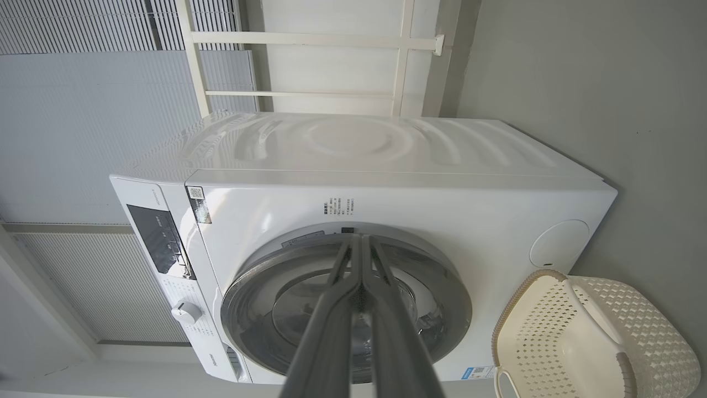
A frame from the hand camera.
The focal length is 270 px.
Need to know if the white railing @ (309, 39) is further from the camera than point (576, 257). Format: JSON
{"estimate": true}
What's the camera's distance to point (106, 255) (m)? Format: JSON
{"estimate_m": 1.448}
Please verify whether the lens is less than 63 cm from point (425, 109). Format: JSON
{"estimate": false}
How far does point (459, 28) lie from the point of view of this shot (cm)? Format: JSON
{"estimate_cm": 91.3}
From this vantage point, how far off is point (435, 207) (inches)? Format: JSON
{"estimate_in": 15.9}
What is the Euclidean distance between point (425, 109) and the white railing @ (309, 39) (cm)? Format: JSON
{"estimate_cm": 53.4}
